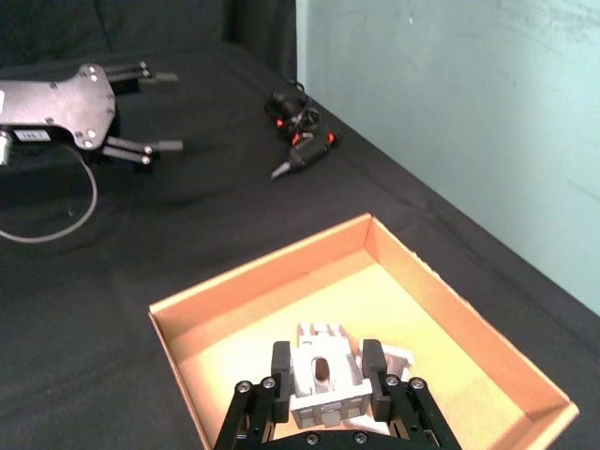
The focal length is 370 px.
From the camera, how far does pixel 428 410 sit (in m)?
0.122

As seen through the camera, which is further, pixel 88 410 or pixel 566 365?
pixel 566 365

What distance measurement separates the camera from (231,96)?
56.3 centimetres

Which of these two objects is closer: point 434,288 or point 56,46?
point 434,288

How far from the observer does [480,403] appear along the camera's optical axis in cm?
26.1

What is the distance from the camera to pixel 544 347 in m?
0.298

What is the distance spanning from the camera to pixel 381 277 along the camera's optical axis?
335 mm

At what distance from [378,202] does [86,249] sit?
0.295 meters

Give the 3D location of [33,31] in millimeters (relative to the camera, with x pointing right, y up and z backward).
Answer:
(-474, 346, -652)

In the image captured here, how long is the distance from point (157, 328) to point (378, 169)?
12.43 inches

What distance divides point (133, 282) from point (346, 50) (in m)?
0.789

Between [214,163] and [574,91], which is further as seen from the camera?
[574,91]

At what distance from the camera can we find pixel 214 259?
33.9 centimetres

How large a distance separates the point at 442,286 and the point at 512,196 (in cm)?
45.1

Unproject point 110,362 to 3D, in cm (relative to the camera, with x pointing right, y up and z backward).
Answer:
(-13.6, -9.8, -26.3)

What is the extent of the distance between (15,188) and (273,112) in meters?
0.304

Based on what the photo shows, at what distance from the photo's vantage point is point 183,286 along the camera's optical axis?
0.315m

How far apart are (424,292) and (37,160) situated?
438mm

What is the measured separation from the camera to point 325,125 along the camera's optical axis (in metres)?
0.480

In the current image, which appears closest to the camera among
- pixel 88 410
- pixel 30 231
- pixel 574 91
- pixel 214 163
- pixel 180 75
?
pixel 88 410

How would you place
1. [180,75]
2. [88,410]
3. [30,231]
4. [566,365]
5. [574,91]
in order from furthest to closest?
[180,75] > [574,91] > [30,231] > [566,365] > [88,410]

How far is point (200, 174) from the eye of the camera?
42.3 centimetres

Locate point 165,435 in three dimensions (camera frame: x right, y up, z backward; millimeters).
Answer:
(-85, -133, -232)
